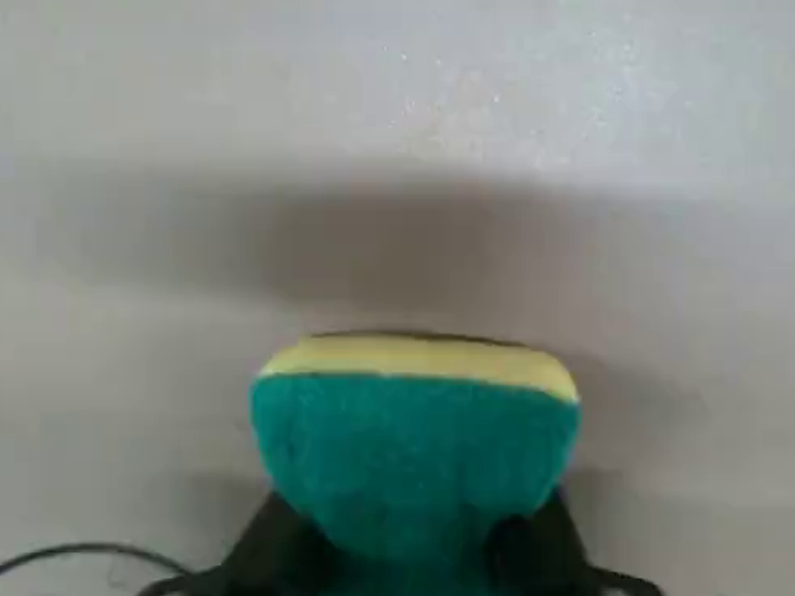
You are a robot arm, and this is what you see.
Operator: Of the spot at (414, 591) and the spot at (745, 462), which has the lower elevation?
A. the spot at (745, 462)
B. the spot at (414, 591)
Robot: A
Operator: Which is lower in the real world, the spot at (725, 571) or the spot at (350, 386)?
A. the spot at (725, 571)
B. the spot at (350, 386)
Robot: A
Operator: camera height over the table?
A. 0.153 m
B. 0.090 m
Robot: A
